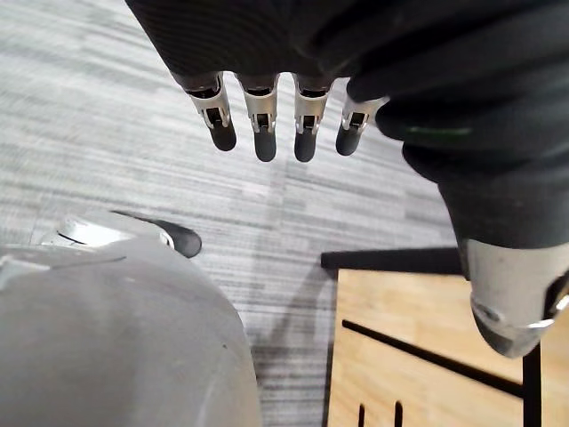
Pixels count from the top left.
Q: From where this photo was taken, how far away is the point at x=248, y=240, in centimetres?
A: around 63.8 cm
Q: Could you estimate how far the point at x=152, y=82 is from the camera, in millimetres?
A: around 615 mm
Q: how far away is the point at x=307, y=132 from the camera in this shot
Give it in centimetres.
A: around 15.6 cm
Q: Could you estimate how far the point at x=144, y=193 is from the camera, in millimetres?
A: around 569 mm
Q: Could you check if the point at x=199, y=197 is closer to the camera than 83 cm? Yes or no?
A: yes
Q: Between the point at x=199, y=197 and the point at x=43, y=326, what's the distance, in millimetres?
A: around 524 mm
